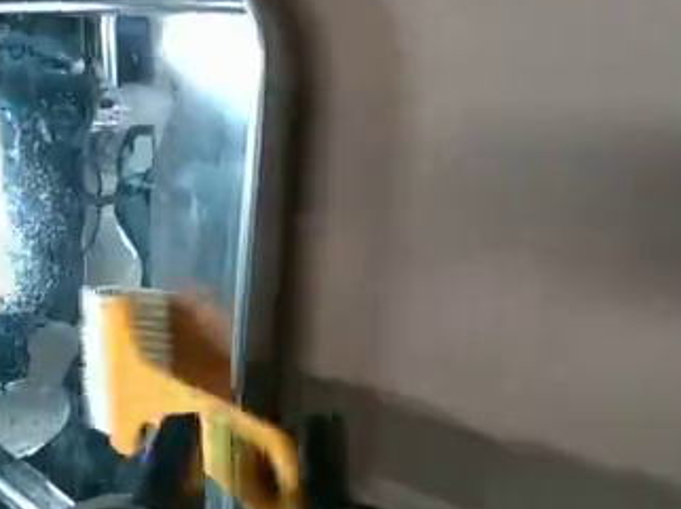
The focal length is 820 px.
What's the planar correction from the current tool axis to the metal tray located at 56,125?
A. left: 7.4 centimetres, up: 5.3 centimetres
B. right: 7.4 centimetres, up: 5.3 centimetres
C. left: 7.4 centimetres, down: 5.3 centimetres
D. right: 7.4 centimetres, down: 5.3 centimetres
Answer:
A
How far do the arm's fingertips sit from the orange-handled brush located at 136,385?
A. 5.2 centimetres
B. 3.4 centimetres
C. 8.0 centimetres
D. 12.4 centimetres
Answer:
A
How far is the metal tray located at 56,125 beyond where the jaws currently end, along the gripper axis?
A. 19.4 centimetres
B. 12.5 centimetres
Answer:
B
